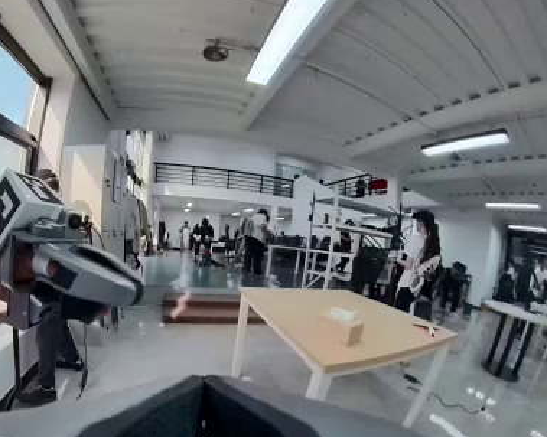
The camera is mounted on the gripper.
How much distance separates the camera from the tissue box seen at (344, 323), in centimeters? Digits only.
79
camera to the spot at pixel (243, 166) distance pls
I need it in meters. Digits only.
5.52
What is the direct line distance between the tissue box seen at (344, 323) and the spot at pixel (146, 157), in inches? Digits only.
208
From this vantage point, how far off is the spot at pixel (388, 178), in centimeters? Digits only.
453
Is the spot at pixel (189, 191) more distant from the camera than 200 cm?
Yes.
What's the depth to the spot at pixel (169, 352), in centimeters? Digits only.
160
